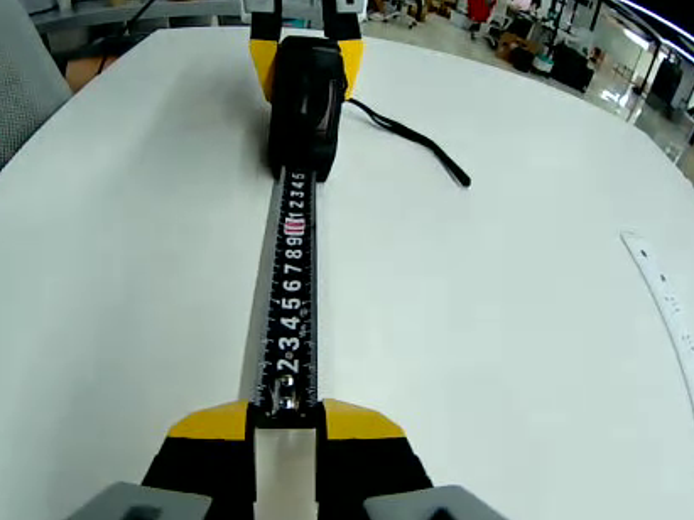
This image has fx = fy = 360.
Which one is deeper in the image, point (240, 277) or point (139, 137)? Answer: point (139, 137)
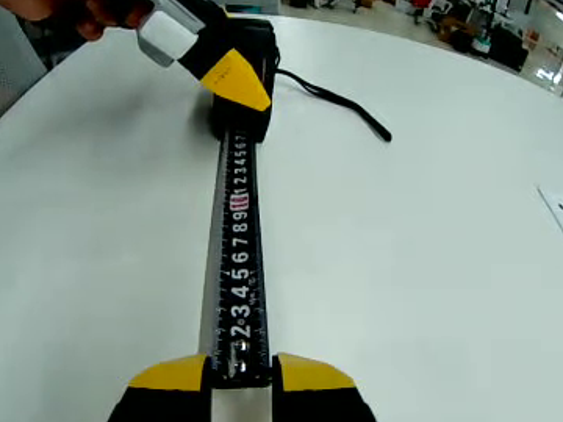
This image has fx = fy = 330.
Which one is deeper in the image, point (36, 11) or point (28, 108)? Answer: point (28, 108)
